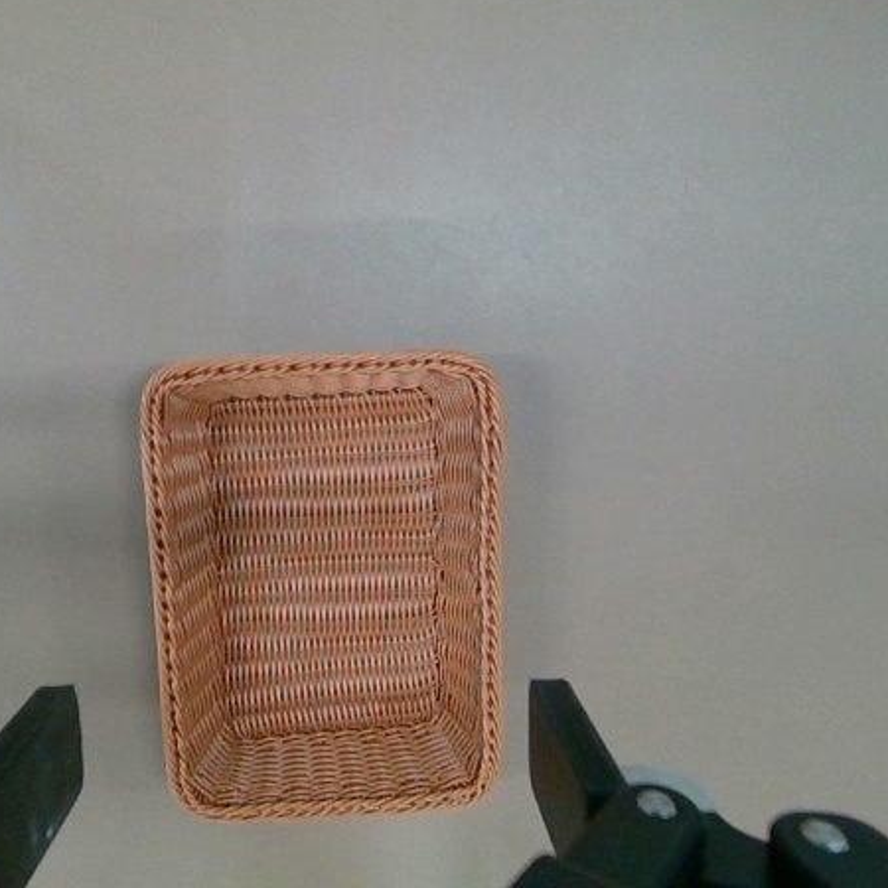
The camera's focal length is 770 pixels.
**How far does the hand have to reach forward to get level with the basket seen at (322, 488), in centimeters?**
41.2 centimeters

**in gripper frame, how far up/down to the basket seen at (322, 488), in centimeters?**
4.1 centimeters down

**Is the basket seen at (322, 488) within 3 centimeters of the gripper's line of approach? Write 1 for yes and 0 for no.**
0

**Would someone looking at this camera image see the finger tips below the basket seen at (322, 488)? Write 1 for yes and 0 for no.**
1

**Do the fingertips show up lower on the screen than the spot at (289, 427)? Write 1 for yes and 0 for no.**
1

